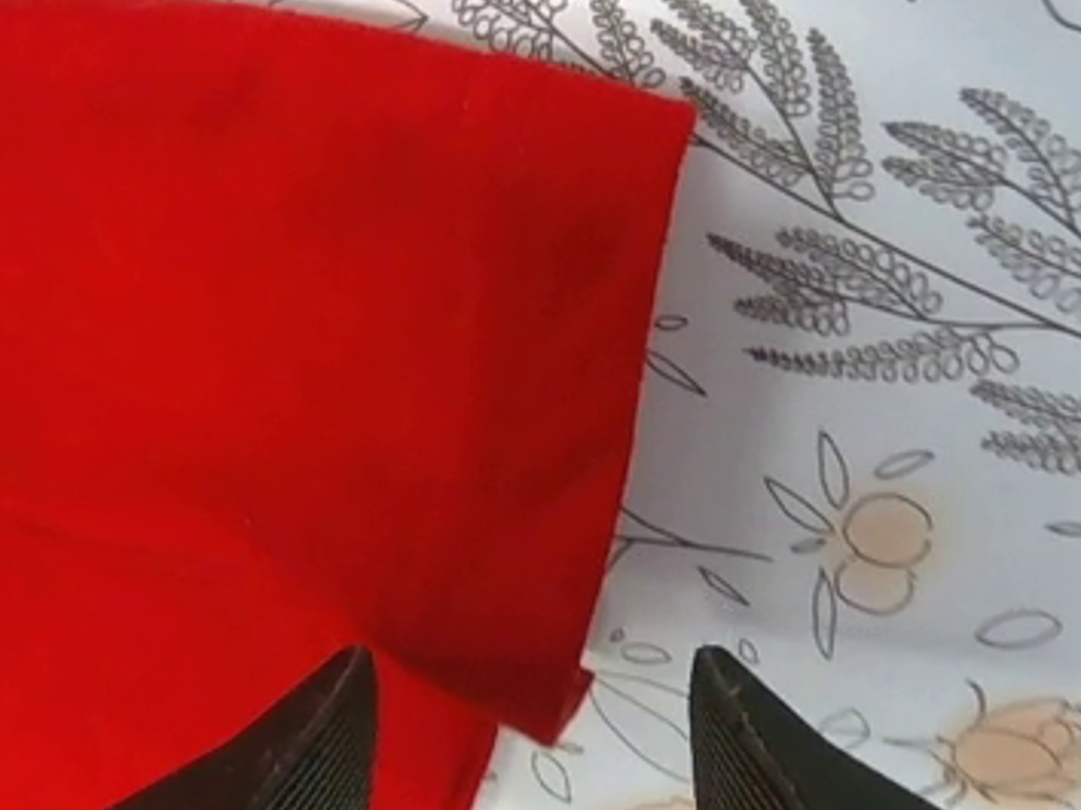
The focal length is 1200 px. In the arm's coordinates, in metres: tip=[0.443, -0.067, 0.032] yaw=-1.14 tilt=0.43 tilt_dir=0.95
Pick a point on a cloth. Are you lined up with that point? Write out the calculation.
Cloth: at (68, 353)
Where the gripper would land: (559, 601)
Error right in the picture ≈ -0.067 m
Error up in the picture ≈ 0.031 m
Picture right, in the arm's axes = (cos(yaw), sin(yaw)) = (cos(-1.14), sin(-1.14)) = (0.418, -0.909)
Picture up, in the arm's axes = (-sin(yaw), cos(yaw)) = (0.909, 0.418)
Move = error right × picture right + error up × picture up = -0.067 × (0.418, -0.909) + 0.031 × (0.909, 0.418) = (0.000, 0.074) m
New position = tip + move = (0.443, -0.067) + (0.000, 0.074) = (0.443, 0.007) m
Distance to move = √(0.000² + 0.074²) = 0.074 m
Lined up (within 0.02 m)? 0.074 ≥ 0.02, so no
